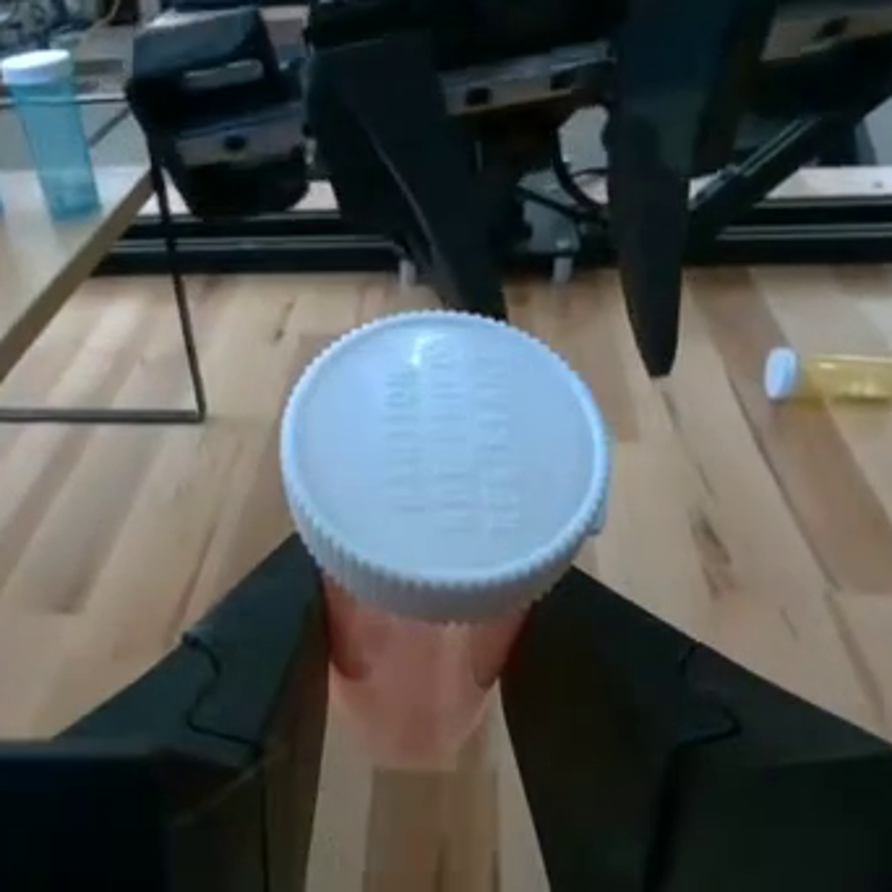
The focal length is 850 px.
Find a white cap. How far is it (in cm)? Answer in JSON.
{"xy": [442, 436], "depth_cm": 6.8}
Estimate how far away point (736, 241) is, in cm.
57.4
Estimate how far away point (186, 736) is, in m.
0.059
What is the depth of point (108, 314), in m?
0.597
